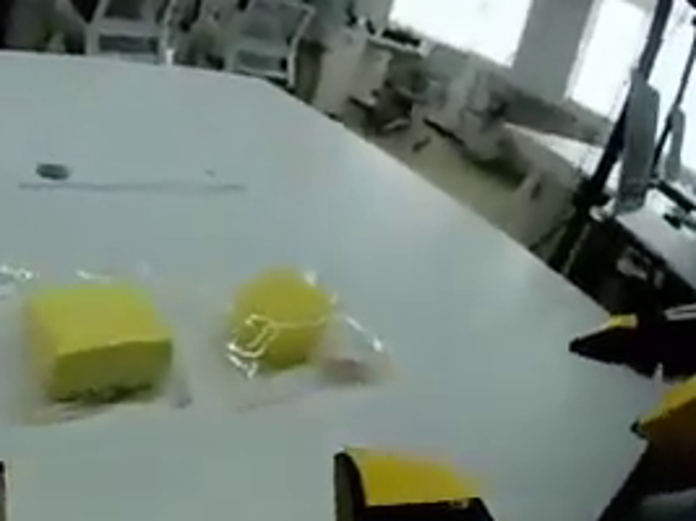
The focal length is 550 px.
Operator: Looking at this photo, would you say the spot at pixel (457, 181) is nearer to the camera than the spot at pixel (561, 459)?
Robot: No
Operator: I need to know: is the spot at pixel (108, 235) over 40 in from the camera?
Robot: No
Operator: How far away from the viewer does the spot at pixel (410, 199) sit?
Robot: From the lens, the spot at pixel (410, 199) is about 36.2 in away.
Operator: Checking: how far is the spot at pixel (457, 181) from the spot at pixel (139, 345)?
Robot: In the real scene, the spot at pixel (457, 181) and the spot at pixel (139, 345) are separated by 162.5 in, point to point.
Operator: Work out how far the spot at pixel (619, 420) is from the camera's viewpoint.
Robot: The camera sees the spot at pixel (619, 420) at a depth of 22.0 in.
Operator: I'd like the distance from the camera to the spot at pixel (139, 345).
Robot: From where the picture was taken, the spot at pixel (139, 345) is about 13.1 in away.
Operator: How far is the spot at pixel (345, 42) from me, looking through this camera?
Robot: The spot at pixel (345, 42) is at a depth of 166.2 in.
